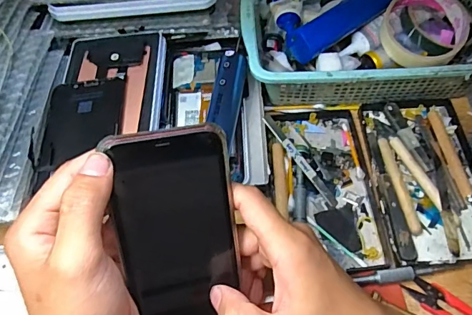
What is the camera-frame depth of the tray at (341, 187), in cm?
40.8
